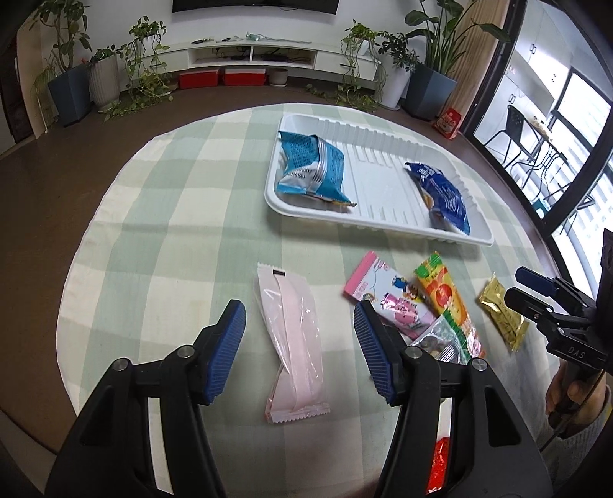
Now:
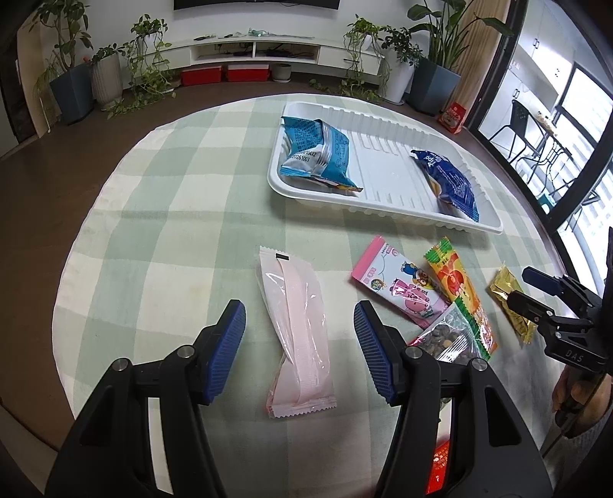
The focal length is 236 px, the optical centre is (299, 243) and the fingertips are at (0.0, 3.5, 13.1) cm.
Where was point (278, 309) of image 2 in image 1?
[275, 323]
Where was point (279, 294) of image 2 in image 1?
[276, 309]
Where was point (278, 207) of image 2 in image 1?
[274, 222]
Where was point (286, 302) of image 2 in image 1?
[283, 316]
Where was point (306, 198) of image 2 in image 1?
[301, 216]
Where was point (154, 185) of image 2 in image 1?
[154, 197]
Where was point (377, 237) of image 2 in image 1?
[369, 252]
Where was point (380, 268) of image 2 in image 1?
[372, 283]
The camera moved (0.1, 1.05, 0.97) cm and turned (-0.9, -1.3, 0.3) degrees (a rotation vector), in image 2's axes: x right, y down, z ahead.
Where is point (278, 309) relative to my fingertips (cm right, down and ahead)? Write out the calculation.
In image 1: (275, 323)
Lens distortion: too large to triangulate
Depth ≈ 14.0 cm
Right of the camera = (x - centre x) × depth / focal length = (278 - 299) × 14.0 / 236 = -1.2 cm
Down from the camera = (y - centre y) × depth / focal length = (309 - 243) × 14.0 / 236 = 3.9 cm
From the fingertips = (right, down, depth) - fingertips = (-1.2, 3.9, 14.0) - (0.0, 3.5, 13.1) = (-1.2, 0.4, 0.9) cm
Between the fingers? maybe
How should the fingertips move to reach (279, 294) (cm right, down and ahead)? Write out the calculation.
In image 1: (276, 309)
Lens distortion: too large to triangulate
Depth ≈ 14.6 cm
Right of the camera = (x - centre x) × depth / focal length = (279 - 299) × 14.6 / 236 = -1.2 cm
Down from the camera = (y - centre y) × depth / focal length = (294 - 243) × 14.6 / 236 = 3.2 cm
From the fingertips = (right, down, depth) - fingertips = (-1.2, 3.2, 14.6) - (0.0, 3.5, 13.1) = (-1.2, -0.3, 1.5) cm
Between the fingers? no
